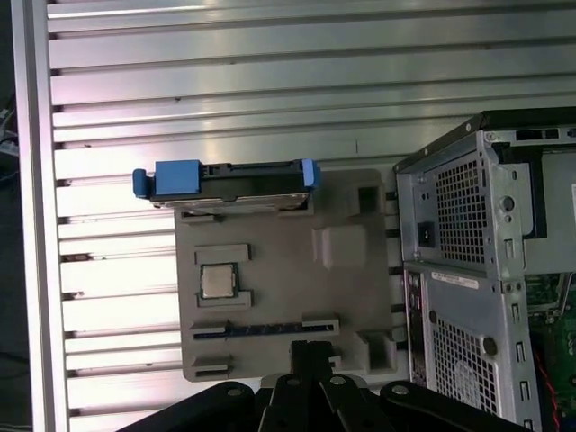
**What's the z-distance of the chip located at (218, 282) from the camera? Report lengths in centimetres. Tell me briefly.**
Roughly 35.8 centimeters.

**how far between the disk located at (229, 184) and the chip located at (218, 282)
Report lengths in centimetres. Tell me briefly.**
Just about 16.1 centimeters.

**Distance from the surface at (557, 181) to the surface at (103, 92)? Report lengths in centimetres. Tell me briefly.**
Looks like 41.7 centimeters.

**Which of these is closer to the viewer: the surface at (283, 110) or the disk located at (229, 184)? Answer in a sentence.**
The nearer one is the disk located at (229, 184).

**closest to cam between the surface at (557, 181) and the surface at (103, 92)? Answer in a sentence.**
The closer one is the surface at (557, 181).

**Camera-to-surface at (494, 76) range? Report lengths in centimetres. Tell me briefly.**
Around 39.3 centimeters.

